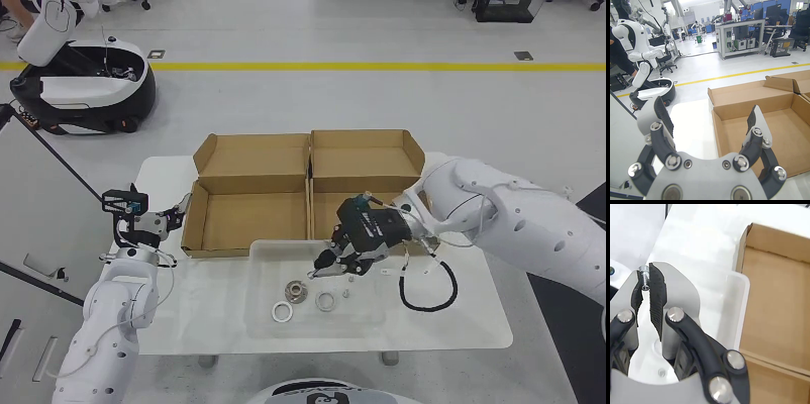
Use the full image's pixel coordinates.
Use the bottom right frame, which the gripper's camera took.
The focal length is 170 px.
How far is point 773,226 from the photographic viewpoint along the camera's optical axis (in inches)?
21.71

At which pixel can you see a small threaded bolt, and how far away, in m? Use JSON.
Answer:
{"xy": [643, 278], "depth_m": 0.113}

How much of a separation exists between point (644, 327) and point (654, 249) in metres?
0.212

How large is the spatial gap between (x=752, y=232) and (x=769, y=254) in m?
0.087

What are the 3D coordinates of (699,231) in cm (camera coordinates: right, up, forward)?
(-3.0, 21.3, 47.8)

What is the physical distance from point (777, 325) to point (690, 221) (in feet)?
1.181

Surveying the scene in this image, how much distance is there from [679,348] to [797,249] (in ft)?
1.655

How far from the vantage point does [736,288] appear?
0.384 metres

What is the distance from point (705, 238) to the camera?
476 mm

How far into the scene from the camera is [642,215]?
1.137 meters

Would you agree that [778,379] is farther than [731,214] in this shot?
No

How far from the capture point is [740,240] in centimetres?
48.2

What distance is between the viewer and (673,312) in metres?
0.087

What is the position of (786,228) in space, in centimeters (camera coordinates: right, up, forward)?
(23.8, 23.8, 56.8)

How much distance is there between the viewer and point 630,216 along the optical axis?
1111 mm

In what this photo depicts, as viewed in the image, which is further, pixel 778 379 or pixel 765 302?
pixel 765 302

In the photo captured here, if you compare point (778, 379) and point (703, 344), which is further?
point (778, 379)

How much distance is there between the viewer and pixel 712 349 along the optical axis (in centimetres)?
7.9
